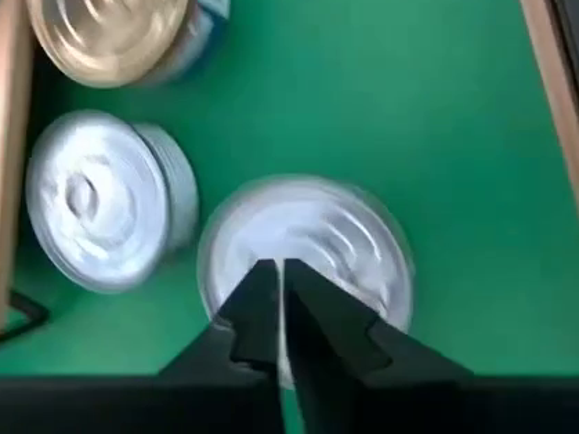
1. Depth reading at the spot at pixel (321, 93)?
Roughly 7.9 inches from the viewpoint.
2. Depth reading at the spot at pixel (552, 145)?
Roughly 7.1 inches from the viewpoint.
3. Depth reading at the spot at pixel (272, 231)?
Roughly 7.2 inches from the viewpoint.
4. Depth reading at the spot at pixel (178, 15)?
Roughly 6.9 inches from the viewpoint.
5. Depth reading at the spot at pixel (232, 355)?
Roughly 2.5 inches from the viewpoint.
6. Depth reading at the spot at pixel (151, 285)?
Roughly 9.6 inches from the viewpoint.
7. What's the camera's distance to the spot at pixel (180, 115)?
8.8 inches from the camera.
